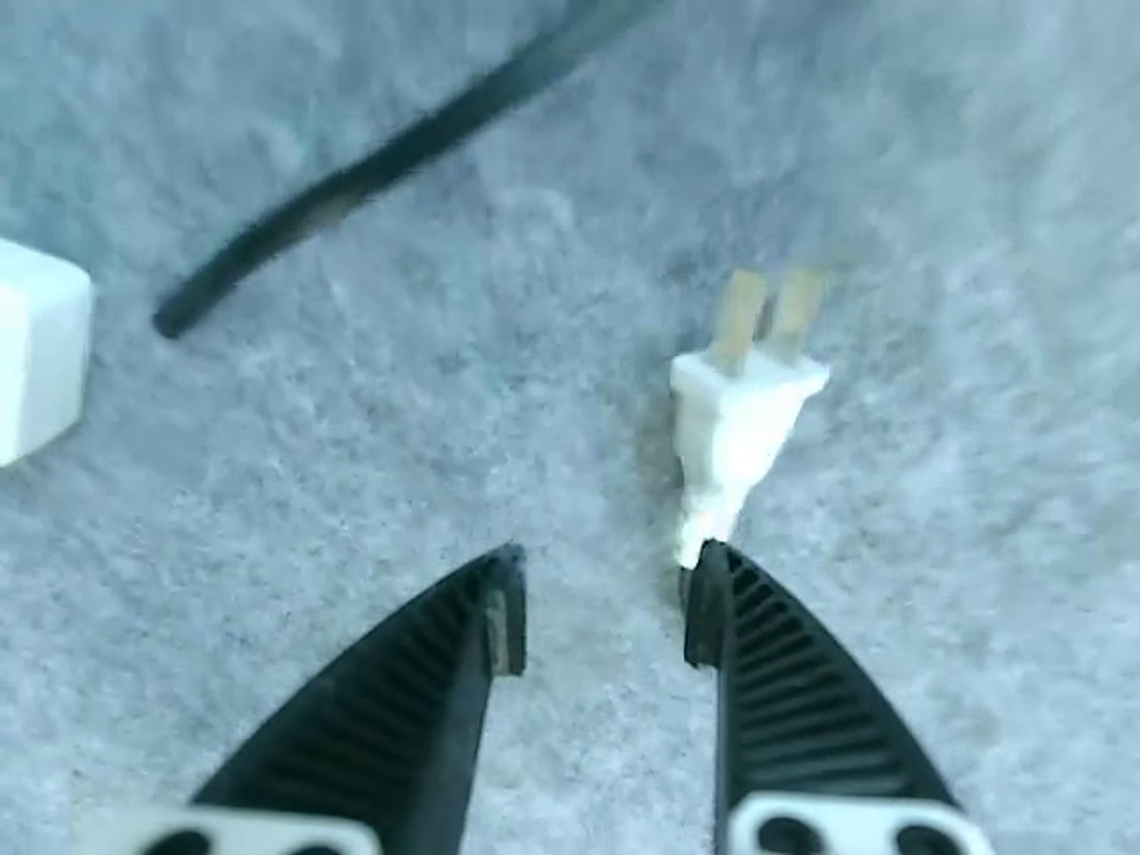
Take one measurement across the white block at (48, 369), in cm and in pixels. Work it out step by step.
Actual size ≈ 3.0 cm
Opposite edges: (48, 255), (48, 442)
Apparent size = 442 − 255 = 187 px
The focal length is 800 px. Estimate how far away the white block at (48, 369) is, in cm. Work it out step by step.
Distance from the camera = focal length × actual size / apparent size = 800 × 3.0 / 187 = 12.8 cm
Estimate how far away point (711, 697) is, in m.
0.16
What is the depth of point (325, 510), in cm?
14.5
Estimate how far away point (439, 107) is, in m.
0.12
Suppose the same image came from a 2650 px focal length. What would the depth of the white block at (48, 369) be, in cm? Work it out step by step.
Distance from the camera = focal length × actual size / apparent size = 2650 × 3.0 / 187 = 42.5 cm
